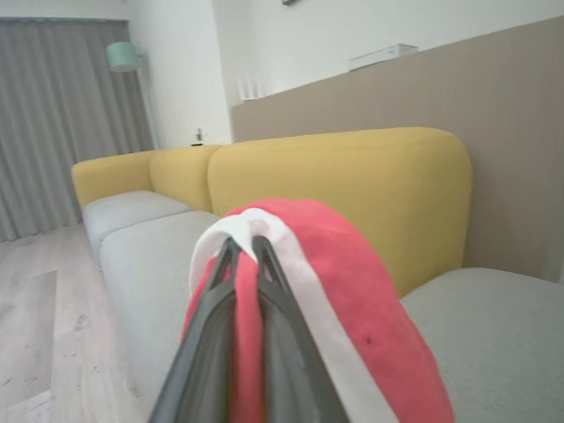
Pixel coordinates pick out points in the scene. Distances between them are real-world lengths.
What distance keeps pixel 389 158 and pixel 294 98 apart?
74.6 cm

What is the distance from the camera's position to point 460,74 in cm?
81.9

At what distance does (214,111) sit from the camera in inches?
75.07

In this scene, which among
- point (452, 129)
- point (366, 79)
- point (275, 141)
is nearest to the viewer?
point (452, 129)

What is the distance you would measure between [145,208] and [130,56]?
69.85 inches

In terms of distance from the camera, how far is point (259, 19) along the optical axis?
165.1 cm

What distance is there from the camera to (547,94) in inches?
27.46

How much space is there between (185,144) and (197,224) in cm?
147.9

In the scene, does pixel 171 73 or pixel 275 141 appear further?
pixel 171 73

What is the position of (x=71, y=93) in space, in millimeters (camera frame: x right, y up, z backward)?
(-2141, 1218, -2705)

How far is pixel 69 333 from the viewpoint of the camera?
109.4 centimetres

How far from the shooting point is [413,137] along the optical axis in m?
0.762

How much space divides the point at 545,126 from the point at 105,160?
2.685 m

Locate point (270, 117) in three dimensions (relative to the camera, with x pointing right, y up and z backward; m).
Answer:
(-0.061, 0.479, -1.494)

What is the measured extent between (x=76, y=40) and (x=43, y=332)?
293.4 cm

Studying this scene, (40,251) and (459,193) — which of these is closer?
(459,193)

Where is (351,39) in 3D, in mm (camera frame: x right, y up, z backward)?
(285, 714, -1246)

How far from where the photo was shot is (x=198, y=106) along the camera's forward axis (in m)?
2.084

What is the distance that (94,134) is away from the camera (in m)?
2.893

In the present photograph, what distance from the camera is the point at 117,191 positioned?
236.7 cm

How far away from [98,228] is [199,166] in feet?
2.139

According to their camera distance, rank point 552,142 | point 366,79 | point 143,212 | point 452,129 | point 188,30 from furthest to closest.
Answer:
point 188,30, point 143,212, point 366,79, point 452,129, point 552,142

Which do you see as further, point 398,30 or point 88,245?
point 88,245
